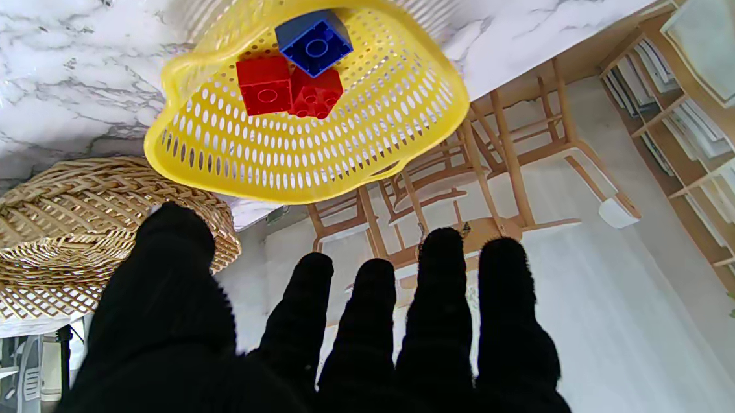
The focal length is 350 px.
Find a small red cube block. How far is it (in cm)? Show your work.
Location: (263, 74)
Endpoints: (261, 59), (268, 113)
Span in pixels = √((268 - 261)² + (113 - 59)²) = 54 px
Real span ≈ 3.5 cm
Depth = focal length × real span / span in pixels = 350 × 3.5 / 54 = 22.7 cm
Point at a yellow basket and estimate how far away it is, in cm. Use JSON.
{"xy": [280, 158], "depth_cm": 28.3}
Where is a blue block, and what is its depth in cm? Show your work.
Location: (312, 36)
Endpoints: (285, 56), (345, 27)
Span in pixels = √((345 - 285)² + (56 - 27)²) = 67 px
Real span ≈ 3.7 cm
Depth = focal length × real span / span in pixels = 350 × 3.7 / 67 = 19.3 cm
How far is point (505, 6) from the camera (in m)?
0.244
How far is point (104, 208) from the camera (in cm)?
25.8
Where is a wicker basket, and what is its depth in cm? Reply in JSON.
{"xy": [24, 271], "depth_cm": 40.5}
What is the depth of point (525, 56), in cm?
30.3
